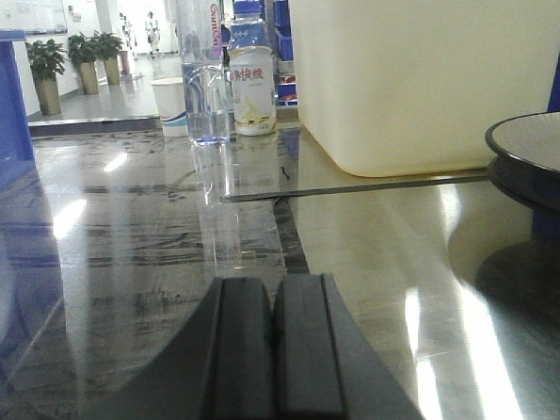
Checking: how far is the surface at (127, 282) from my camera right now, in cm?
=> 32.7 cm
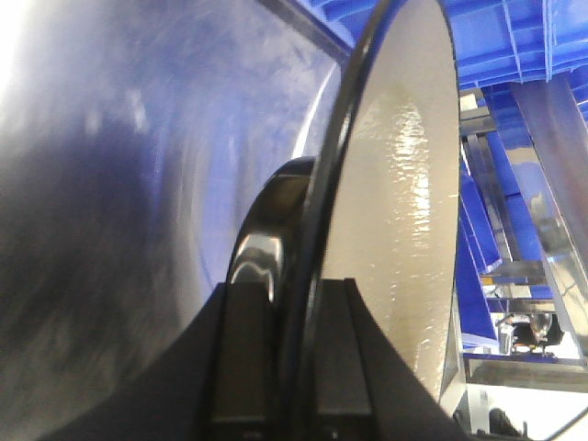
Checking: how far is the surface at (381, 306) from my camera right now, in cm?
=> 20.1 cm
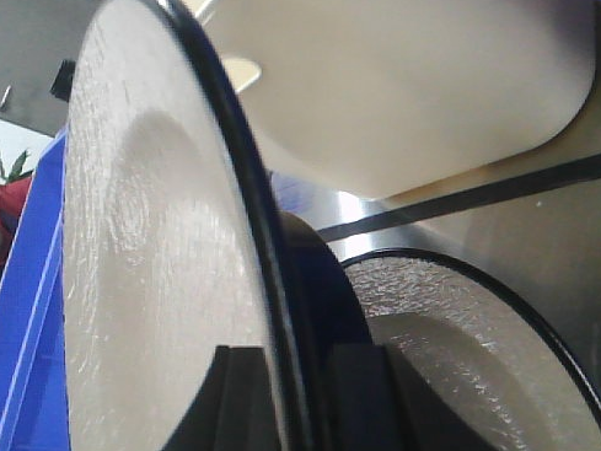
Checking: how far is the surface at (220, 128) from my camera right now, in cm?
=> 11.1 cm
